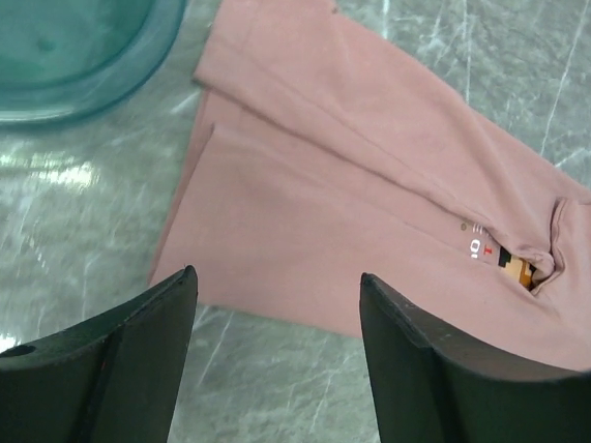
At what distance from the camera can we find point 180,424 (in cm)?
26.8

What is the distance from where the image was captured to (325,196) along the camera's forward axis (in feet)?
1.022

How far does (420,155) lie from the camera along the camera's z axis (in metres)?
0.360

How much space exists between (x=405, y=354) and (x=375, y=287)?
4.0cm

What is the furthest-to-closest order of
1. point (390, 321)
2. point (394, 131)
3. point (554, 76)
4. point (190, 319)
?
point (554, 76), point (394, 131), point (190, 319), point (390, 321)

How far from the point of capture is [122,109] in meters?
0.250

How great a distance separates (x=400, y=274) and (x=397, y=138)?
0.384 feet

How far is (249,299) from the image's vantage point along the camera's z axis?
29.0 cm

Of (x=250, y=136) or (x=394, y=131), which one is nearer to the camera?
(x=250, y=136)

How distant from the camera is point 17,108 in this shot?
0.510ft

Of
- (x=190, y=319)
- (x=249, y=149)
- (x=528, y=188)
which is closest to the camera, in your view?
(x=190, y=319)

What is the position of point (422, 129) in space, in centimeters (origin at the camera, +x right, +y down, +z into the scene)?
(11.3, -8.1, 36.1)

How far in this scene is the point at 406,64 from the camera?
13.84 inches

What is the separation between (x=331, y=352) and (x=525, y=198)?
0.897 ft

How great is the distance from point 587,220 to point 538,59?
201 mm

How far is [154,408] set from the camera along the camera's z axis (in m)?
0.106

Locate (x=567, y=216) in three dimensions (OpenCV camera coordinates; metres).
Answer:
(0.315, -0.005, 0.466)

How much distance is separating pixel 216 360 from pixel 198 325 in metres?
0.029

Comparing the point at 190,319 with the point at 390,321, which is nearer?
the point at 390,321

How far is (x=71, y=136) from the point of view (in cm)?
23.7

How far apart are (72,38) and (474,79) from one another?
0.353m

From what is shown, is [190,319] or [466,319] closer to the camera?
[190,319]

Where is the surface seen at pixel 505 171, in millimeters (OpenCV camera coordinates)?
(212, -51, 409)
